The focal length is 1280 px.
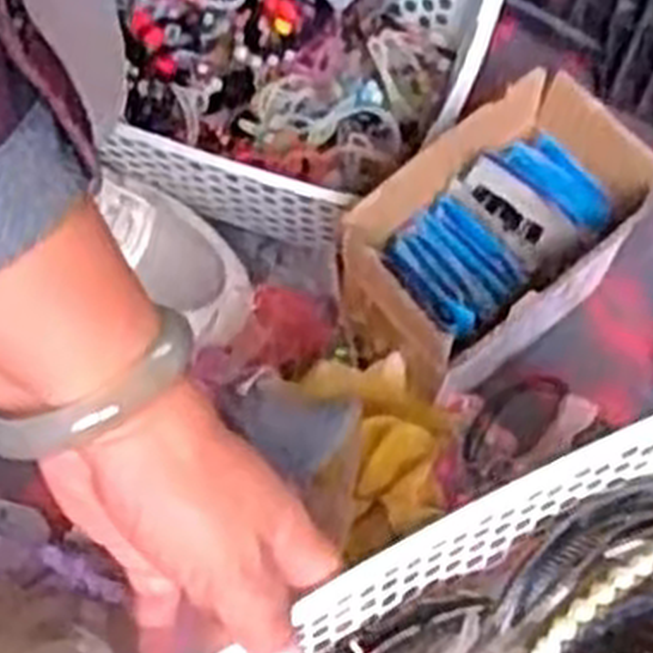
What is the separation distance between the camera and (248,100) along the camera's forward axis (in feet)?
2.47

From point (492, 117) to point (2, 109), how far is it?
33.9 centimetres

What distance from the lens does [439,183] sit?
65.6cm

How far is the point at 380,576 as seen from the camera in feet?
1.52

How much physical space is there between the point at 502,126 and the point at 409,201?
59 millimetres

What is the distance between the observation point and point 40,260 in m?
0.37

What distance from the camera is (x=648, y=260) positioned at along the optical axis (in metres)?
0.75

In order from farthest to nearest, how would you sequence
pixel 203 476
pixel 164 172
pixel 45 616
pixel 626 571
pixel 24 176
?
pixel 164 172, pixel 45 616, pixel 626 571, pixel 203 476, pixel 24 176

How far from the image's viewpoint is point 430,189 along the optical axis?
2.152ft

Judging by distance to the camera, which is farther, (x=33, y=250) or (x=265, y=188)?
(x=265, y=188)

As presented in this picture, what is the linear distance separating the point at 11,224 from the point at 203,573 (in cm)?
12.7

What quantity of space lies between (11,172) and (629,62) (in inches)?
19.51

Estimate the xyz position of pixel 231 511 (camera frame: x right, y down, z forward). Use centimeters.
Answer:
(-3.0, 5.8, 40.3)

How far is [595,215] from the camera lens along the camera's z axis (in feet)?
2.18

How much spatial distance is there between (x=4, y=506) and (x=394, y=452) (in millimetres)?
223

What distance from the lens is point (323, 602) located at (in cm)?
45.4

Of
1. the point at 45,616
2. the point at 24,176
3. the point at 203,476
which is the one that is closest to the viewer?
the point at 24,176

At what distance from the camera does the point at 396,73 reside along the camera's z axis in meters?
0.78

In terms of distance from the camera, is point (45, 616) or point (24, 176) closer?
point (24, 176)

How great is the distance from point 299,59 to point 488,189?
0.481 feet

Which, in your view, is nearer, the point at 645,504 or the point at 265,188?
the point at 645,504

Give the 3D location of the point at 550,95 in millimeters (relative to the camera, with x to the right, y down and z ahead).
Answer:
(112, -115, 660)

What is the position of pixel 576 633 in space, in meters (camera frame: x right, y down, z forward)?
(0.096, 0.118, 0.497)
